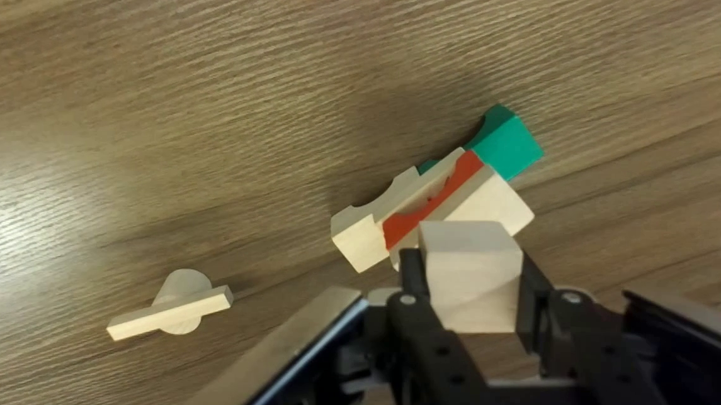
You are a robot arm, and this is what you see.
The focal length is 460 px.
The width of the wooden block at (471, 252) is 2.9cm.
